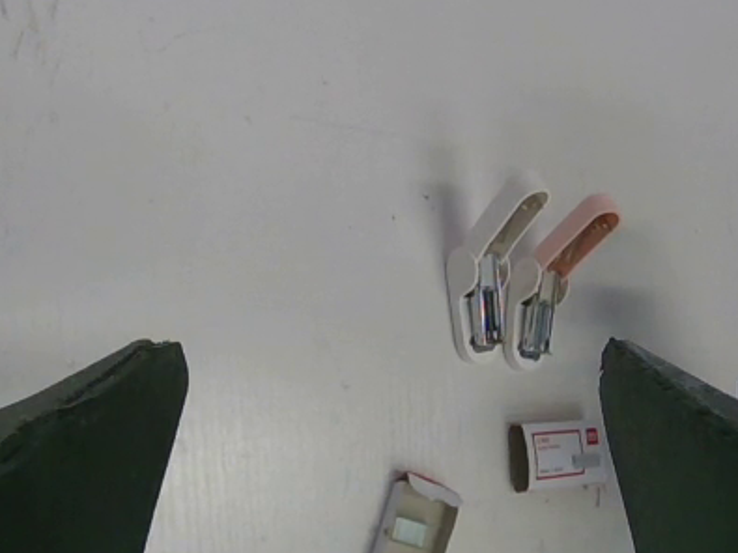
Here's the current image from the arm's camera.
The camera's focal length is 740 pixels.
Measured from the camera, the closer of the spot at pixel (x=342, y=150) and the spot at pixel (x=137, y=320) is the spot at pixel (x=137, y=320).
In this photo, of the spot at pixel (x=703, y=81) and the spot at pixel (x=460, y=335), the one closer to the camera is the spot at pixel (x=460, y=335).
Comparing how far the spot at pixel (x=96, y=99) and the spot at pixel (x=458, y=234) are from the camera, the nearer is the spot at pixel (x=96, y=99).
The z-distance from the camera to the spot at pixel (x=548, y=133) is 493 mm.
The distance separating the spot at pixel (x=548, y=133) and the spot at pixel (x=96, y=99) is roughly 295 mm.
